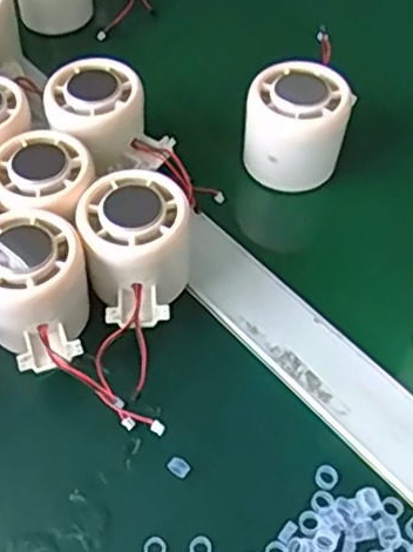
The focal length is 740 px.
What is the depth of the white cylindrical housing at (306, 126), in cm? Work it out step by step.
Endpoints: (299, 59), (299, 193)
Real size ≈ 7.6 cm
Size in the image = 193 - 59 = 134 px
Depth = focal length × real size / size in the image = 740 × 7.6 / 134 = 42.0 cm
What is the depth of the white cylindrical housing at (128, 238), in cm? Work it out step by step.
Endpoints: (115, 171), (114, 307)
Real size ≈ 6.9 cm
Size in the image = √((115 - 114)² + (307 - 171)²) = 136 px
Depth = focal length × real size / size in the image = 740 × 6.9 / 136 = 37.5 cm
